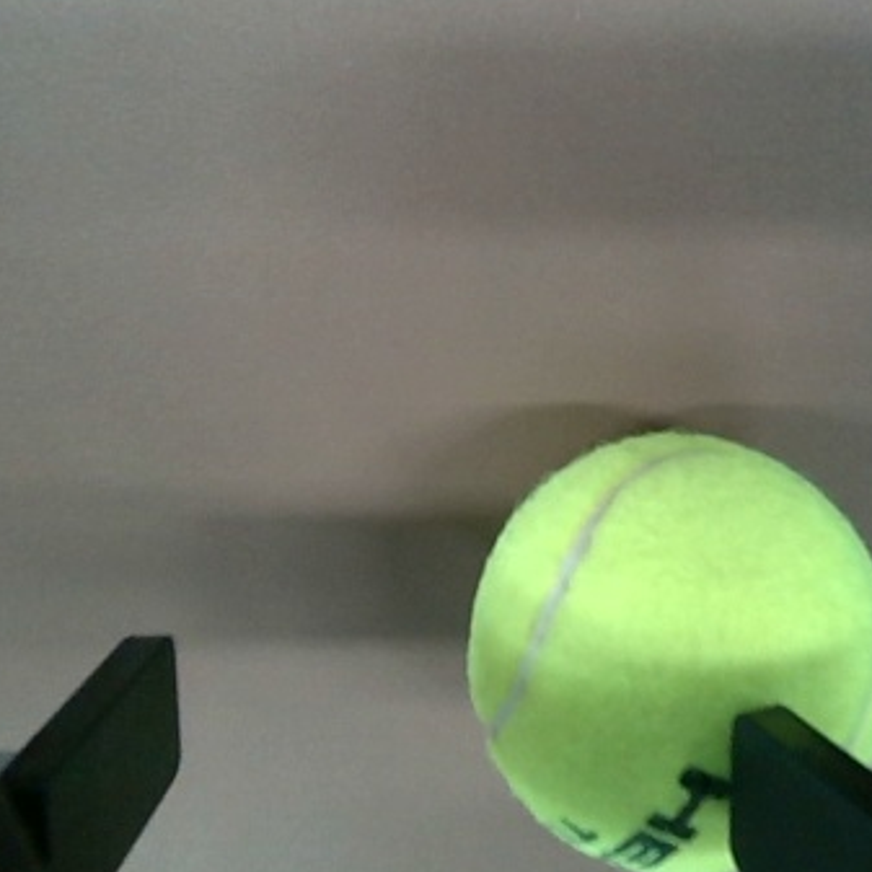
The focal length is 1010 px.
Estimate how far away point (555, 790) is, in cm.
14.5
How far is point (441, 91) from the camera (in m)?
0.158
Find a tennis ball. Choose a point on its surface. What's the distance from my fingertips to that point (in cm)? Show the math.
Where the fingertips would meet: at (478, 666), depth ≈ 16.4 cm
Tennis ball: at (679, 583), depth ≈ 14.1 cm
Ahead = object depth - fingertip depth = 14.1 - 16.4 = -2.3 cm
Right of the fingertips ≈ 3.0 cm
Down from the fingertips ≈ -2.0 cm
Distance = √(ahead² + right² + down²) = √((-2.3)² + 3.0² + (-2.0)²) = 4.3 cm
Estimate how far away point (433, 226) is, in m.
0.165
